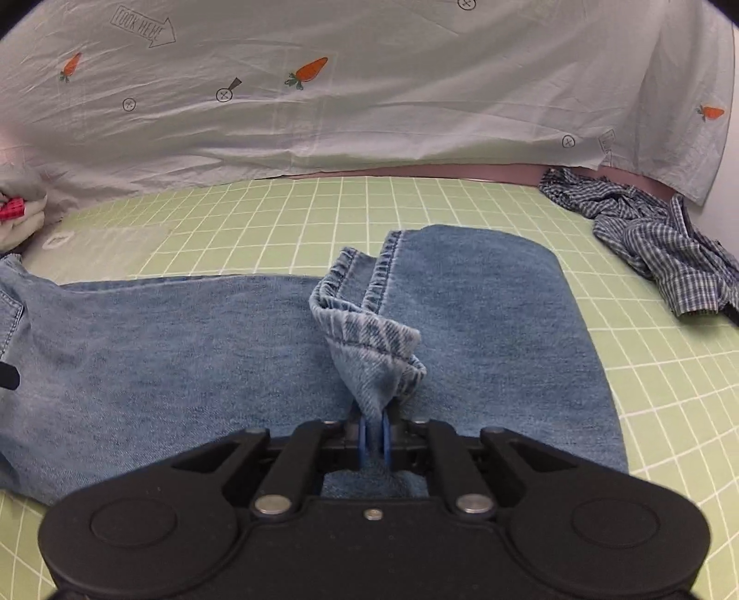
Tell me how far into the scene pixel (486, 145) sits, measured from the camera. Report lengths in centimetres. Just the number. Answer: 49
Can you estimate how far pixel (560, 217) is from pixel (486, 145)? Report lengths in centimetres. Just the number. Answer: 17
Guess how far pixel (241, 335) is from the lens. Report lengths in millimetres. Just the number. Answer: 247
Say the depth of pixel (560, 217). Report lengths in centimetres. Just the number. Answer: 46
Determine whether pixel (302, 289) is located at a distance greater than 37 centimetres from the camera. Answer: No
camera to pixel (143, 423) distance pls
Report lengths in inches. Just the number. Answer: 7
